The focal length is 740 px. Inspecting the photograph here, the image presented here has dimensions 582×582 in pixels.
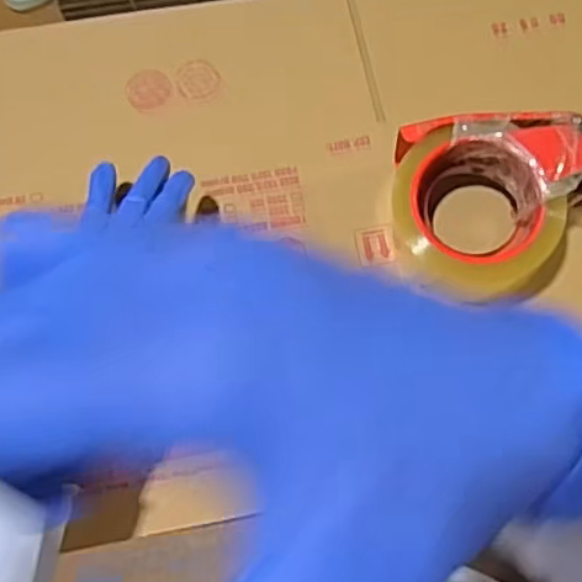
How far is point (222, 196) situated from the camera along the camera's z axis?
505mm

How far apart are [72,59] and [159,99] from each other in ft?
0.25

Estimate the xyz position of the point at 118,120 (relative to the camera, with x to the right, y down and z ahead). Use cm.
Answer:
(-12.3, -12.3, 52.6)

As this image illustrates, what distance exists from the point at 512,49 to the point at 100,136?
0.31 m

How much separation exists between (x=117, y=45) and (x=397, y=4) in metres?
0.21

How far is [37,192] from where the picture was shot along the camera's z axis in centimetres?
51.4

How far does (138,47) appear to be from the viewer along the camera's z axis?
21.32 inches

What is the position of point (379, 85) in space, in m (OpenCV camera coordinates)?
(0.065, -0.150, 0.525)

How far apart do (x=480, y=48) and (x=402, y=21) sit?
0.202 ft

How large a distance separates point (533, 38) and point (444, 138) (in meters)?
0.15

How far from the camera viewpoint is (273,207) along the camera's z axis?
504mm

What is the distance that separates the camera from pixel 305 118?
521 mm

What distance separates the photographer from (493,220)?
1.675ft

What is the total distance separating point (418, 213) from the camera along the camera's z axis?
447 millimetres

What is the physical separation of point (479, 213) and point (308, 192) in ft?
0.40

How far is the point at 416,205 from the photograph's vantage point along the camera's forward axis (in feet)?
1.46

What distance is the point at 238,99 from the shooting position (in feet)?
1.74

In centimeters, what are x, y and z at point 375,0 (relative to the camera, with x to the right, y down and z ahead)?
(6.4, -22.1, 53.8)
